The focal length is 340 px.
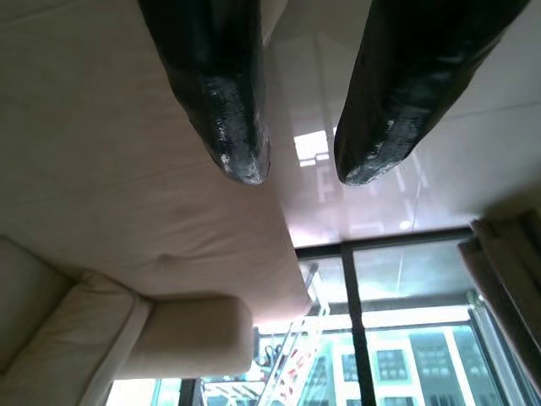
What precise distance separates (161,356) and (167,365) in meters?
0.032

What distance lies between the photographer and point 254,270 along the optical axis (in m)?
0.860

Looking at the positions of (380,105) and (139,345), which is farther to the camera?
(139,345)

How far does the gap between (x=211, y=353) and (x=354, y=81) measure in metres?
0.913

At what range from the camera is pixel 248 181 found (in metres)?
0.088

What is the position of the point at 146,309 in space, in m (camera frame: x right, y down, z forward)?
(-0.356, 0.317, 0.980)

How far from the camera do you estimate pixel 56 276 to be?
3.105ft

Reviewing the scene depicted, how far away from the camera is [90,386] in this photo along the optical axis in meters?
0.824

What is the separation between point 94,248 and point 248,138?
2.969ft

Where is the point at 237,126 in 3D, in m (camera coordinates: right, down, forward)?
(-0.006, -0.014, 0.065)

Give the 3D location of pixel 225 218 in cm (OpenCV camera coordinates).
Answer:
(-10.5, 4.6, 79.3)

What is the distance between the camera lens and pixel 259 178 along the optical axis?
0.087m

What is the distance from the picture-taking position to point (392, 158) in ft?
0.237

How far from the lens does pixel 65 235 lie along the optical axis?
828 mm

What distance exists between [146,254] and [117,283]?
0.594ft

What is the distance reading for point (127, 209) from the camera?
2.560 feet

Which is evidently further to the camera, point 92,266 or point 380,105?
point 92,266

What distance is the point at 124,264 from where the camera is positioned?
884mm

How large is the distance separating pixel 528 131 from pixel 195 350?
1.049 metres

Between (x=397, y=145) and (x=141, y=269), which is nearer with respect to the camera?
(x=397, y=145)

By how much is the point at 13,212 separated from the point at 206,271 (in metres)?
0.469
